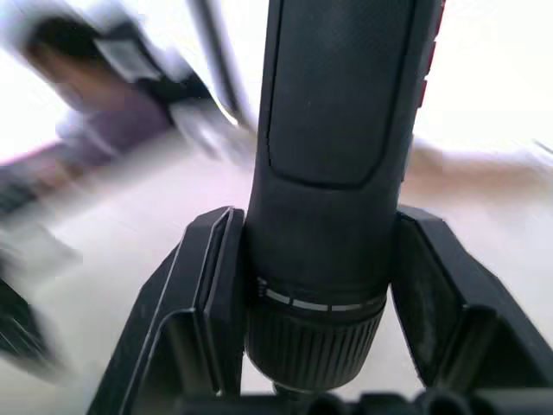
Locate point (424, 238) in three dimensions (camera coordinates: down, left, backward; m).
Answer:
(0.007, -0.032, -0.072)

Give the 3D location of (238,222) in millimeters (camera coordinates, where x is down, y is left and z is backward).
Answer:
(4, 9, -82)

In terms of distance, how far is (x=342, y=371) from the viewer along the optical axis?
8.6 centimetres

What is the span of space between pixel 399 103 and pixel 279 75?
0.96 inches

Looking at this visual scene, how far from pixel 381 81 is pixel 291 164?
23mm

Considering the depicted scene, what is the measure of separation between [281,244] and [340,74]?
37 millimetres

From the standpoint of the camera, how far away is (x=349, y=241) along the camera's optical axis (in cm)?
7.1

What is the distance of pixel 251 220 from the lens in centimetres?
8.1

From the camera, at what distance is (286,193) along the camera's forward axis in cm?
7.2

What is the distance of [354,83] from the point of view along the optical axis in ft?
0.209

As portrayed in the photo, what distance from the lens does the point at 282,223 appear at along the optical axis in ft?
0.241

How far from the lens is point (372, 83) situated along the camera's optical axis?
0.063 metres

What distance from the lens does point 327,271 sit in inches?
2.87

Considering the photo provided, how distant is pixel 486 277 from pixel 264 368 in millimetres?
60

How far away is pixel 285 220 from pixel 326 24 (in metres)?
0.039

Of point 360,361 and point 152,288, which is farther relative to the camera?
point 360,361

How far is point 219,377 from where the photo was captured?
0.062 m

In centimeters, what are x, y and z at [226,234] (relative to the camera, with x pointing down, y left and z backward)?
(0.7, 1.1, -7.6)

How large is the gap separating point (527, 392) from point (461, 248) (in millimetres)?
28

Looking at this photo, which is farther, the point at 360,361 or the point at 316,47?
the point at 360,361
